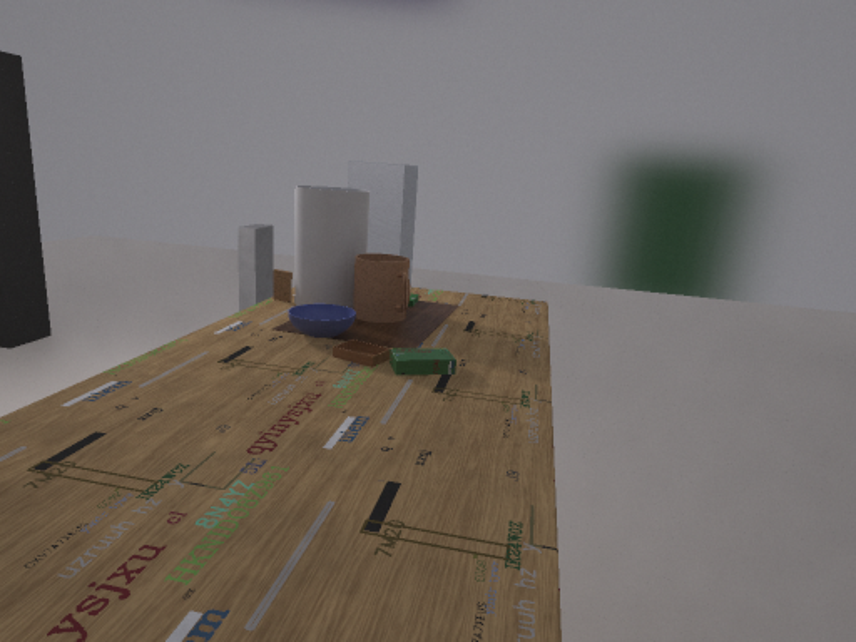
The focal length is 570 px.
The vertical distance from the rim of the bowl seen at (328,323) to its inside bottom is 0.033 meters.
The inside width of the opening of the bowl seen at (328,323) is 0.099 meters.
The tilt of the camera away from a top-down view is 75°.
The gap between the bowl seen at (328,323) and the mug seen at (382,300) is 0.054 meters.
